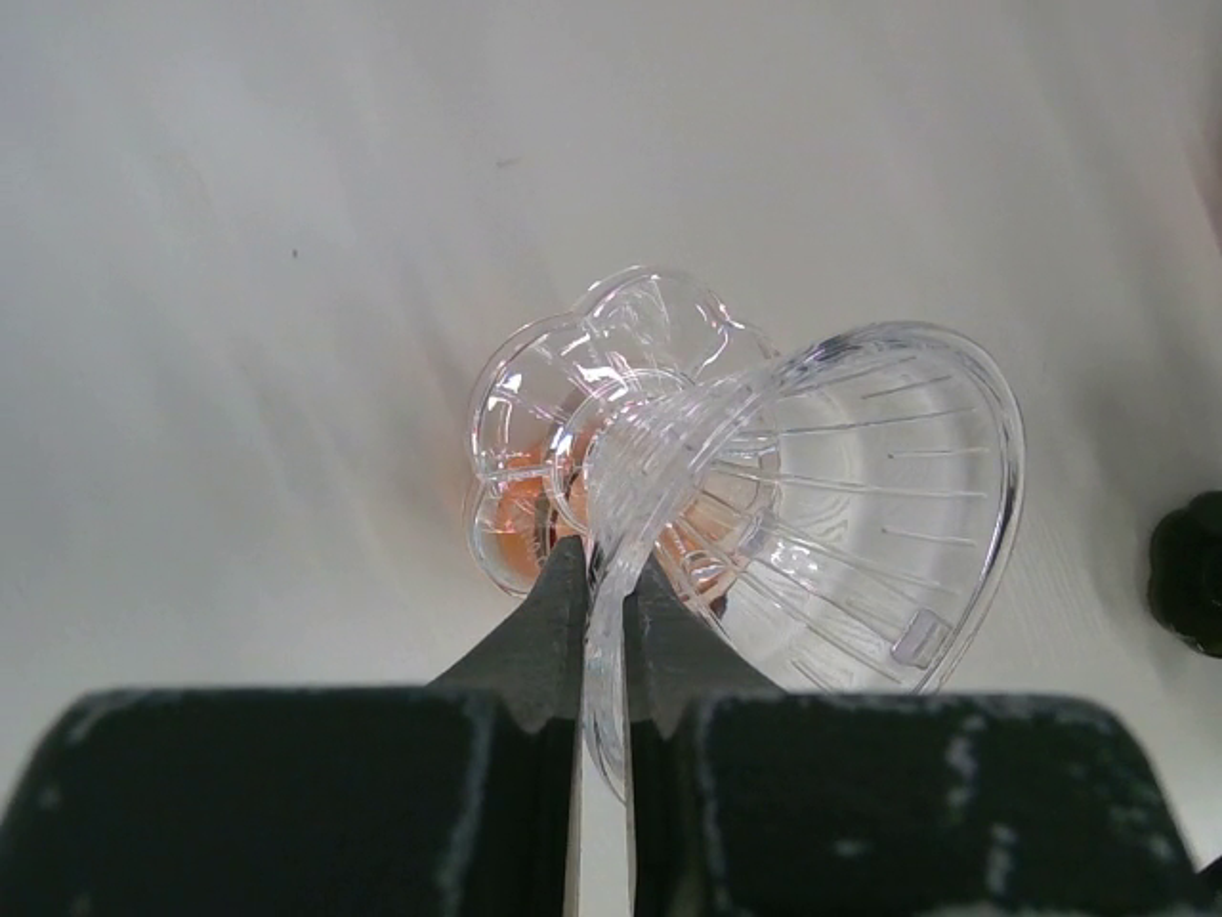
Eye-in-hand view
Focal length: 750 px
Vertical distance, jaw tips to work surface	8.3 inches.
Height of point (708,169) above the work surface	0.0 inches.
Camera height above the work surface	14.0 inches.
